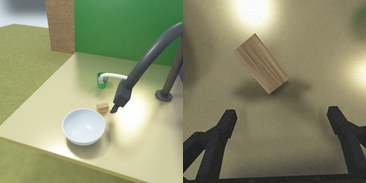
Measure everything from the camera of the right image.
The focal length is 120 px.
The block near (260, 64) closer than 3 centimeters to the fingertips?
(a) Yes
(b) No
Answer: (b)
